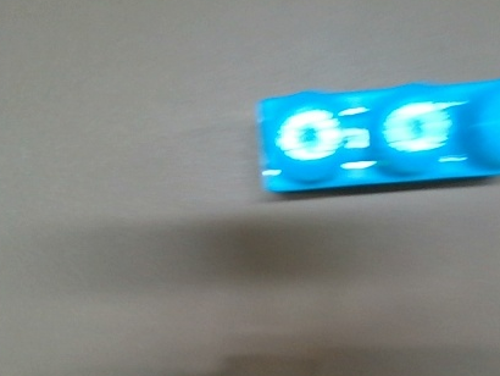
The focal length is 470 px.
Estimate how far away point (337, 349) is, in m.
0.213
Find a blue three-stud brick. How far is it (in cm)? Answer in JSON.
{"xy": [493, 127], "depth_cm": 14.6}
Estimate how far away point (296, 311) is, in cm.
21.0
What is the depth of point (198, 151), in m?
0.200
